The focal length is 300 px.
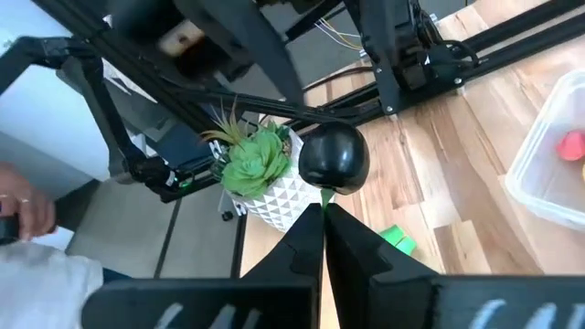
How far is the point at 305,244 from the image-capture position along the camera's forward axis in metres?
0.072

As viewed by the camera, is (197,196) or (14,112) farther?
(14,112)

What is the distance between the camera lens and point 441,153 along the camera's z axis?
417 millimetres

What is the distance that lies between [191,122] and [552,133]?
1.661 feet

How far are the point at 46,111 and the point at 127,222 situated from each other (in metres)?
1.306

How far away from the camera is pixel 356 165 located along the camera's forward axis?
0.353ft

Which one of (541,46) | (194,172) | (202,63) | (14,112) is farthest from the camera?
(14,112)

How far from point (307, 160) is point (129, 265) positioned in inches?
106.88

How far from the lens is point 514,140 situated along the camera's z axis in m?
0.372

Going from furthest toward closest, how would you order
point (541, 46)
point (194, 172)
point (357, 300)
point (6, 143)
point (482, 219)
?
point (6, 143) → point (194, 172) → point (541, 46) → point (482, 219) → point (357, 300)

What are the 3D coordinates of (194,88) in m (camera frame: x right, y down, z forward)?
(-0.169, -0.124, 0.480)

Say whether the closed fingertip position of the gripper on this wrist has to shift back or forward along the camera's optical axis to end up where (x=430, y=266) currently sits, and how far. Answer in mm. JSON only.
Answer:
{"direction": "forward", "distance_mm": 237}

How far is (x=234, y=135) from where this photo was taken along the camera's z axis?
1.382ft

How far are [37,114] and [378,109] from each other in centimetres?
349.4

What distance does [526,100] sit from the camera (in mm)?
390

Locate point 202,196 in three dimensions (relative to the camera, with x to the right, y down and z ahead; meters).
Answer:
(-0.740, 0.243, 2.280)

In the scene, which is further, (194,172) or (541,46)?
(194,172)

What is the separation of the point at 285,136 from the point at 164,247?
2133 mm

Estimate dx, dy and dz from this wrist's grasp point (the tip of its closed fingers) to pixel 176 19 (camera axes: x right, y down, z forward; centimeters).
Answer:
(-7.1, -9.1, 3.8)

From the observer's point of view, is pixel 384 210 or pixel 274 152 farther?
pixel 384 210

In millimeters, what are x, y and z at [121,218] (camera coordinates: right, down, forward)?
(-1708, 523, 2827)

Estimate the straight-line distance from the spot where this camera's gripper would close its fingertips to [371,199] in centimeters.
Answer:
34.5

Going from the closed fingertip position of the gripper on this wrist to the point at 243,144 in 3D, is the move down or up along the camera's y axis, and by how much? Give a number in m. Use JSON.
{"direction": "up", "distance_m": 0.045}

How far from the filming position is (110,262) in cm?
250.6

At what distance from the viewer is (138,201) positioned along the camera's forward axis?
282.2 centimetres

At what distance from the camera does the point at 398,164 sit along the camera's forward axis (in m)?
0.445

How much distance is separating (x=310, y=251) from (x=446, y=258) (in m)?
0.333
